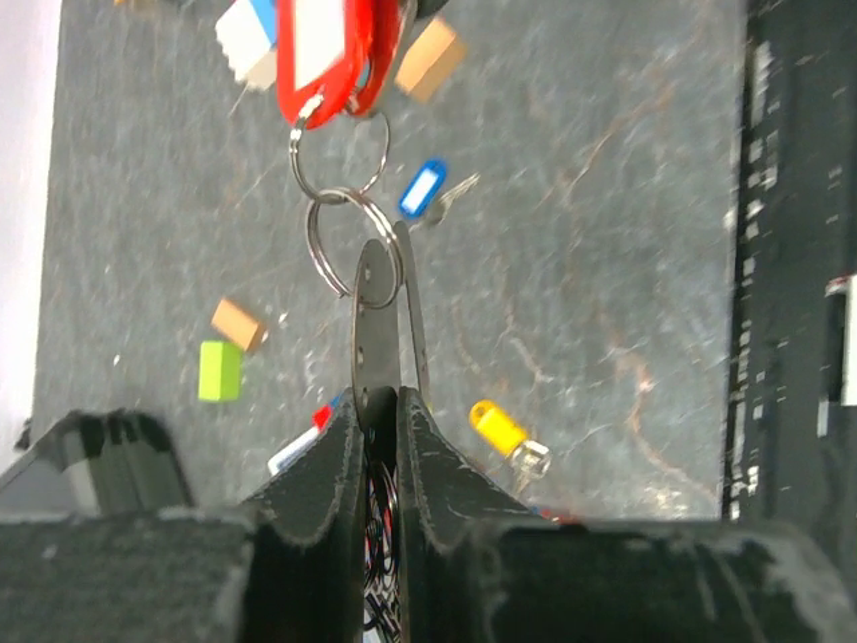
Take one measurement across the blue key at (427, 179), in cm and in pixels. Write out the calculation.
True size ≈ 4.9 cm
Endpoints: (404, 217), (441, 159)
Size in the image = √((441 − 404)² + (217 − 159)²) = 69 px
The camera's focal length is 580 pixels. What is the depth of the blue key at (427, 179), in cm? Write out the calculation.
Depth = focal length × true size ÷ size in the image = 580 × 4.9 ÷ 69 = 41.2 cm
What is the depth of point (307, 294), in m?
0.481
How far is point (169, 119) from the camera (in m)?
0.577
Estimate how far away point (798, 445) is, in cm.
31.2
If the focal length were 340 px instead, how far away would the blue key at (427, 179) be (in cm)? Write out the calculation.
Depth = focal length × true size ÷ size in the image = 340 × 4.9 ÷ 69 = 24.1 cm
